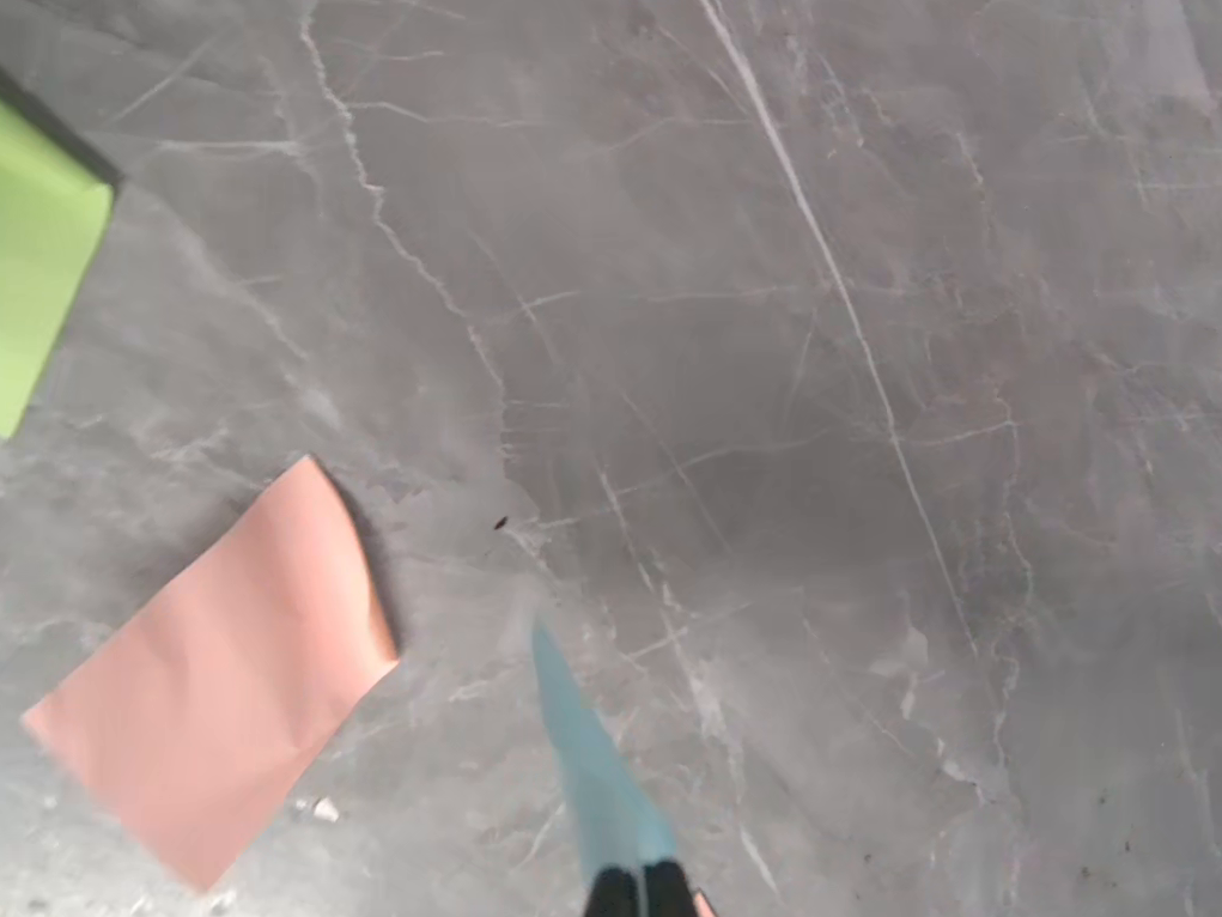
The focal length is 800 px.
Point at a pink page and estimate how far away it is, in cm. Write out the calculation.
Position in the image: (217, 691)
Edge pixels: (164, 588), (318, 752)
Apparent size = √((318 − 164)² + (752 − 588)²) = 225 px
Actual size ≈ 4.9 cm
Depth = focal length × actual size / apparent size = 800 × 4.9 / 225 = 17.4 cm
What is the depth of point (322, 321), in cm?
19.7
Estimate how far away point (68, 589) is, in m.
0.177
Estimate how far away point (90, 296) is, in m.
0.179
